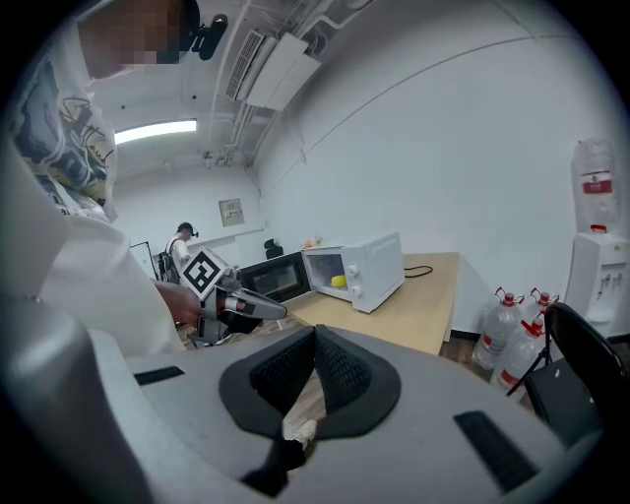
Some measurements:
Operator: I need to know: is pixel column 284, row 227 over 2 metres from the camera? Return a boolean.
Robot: True
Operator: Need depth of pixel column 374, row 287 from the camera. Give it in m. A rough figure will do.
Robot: 0.5
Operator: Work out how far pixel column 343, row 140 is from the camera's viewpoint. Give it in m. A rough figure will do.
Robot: 1.2
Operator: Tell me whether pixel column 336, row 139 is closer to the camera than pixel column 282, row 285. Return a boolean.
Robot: False
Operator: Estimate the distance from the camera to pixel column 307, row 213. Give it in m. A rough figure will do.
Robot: 1.9
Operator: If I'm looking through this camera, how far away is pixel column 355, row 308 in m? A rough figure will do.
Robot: 0.5
